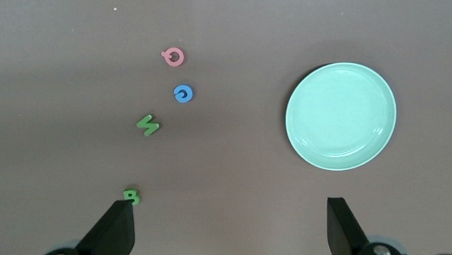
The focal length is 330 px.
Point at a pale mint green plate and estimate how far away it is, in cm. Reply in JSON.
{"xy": [341, 112], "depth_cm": 59.8}
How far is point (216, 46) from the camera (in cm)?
56.9
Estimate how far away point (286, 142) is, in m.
0.61
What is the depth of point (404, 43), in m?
0.58
